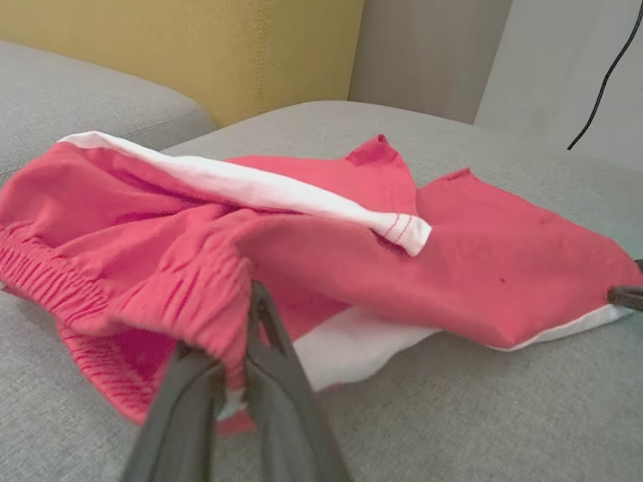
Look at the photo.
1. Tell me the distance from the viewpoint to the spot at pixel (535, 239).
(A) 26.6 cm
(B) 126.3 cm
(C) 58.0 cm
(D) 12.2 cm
(A) 26.6 cm
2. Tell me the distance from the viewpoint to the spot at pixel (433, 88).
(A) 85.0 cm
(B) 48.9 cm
(A) 85.0 cm
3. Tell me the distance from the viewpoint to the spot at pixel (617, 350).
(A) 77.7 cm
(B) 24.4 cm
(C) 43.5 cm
(B) 24.4 cm
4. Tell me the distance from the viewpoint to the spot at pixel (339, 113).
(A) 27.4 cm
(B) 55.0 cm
(B) 55.0 cm
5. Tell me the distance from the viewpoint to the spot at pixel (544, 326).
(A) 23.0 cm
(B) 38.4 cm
(A) 23.0 cm
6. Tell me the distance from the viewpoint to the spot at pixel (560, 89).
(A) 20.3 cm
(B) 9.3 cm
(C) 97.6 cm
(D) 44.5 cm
(C) 97.6 cm
